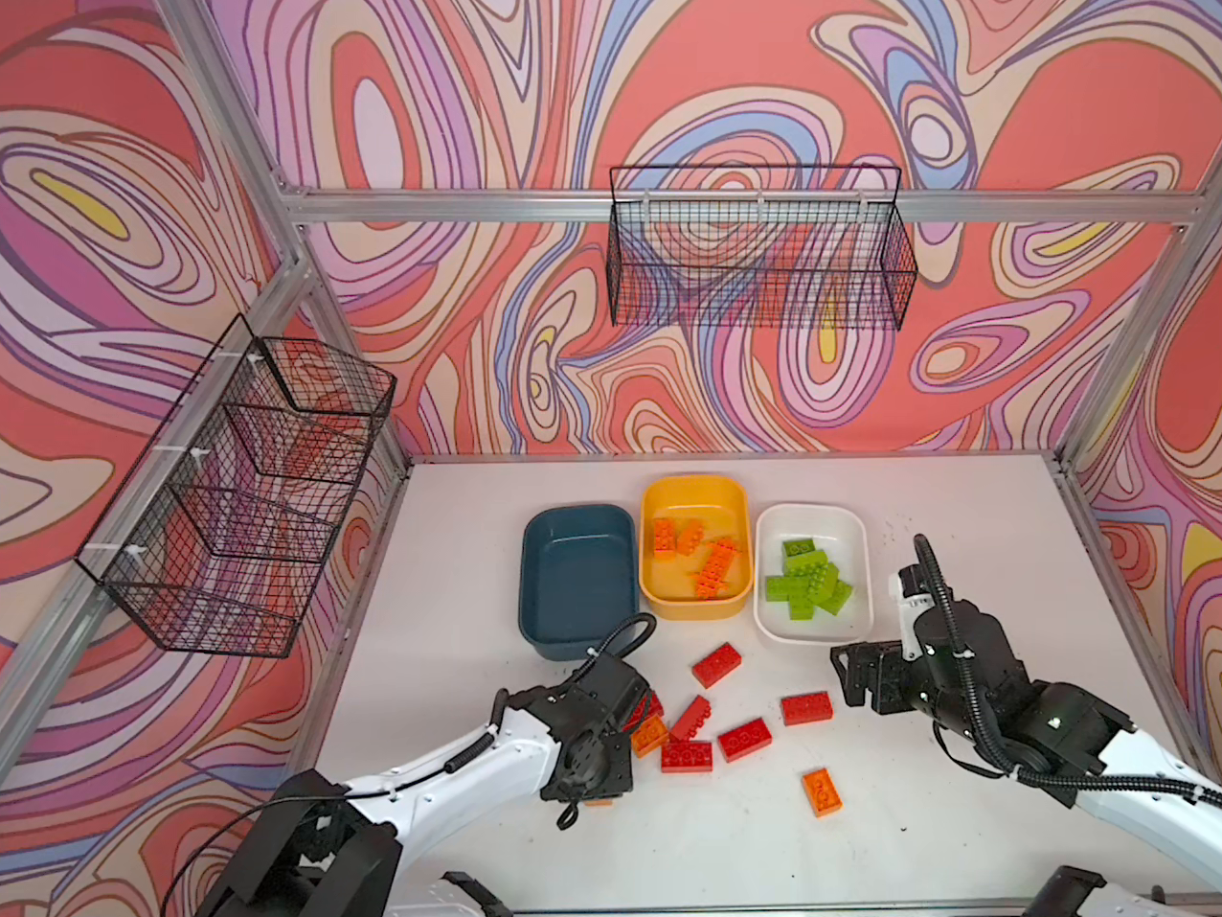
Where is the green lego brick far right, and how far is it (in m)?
(834, 602), 1.024 m
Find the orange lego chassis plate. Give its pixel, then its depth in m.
(714, 569), 1.061 m
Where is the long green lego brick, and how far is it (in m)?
(779, 589), 1.043 m
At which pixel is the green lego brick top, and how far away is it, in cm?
(807, 568), 105.8 cm
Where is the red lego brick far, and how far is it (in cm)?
(712, 667), 95.8 cm
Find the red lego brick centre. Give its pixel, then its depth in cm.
(746, 738), 89.3 cm
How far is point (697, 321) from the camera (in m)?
1.101
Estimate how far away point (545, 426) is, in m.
1.237
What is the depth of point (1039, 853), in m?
0.822
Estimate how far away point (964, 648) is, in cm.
56.1
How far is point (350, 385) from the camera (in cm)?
89.5
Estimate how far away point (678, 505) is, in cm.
115.9
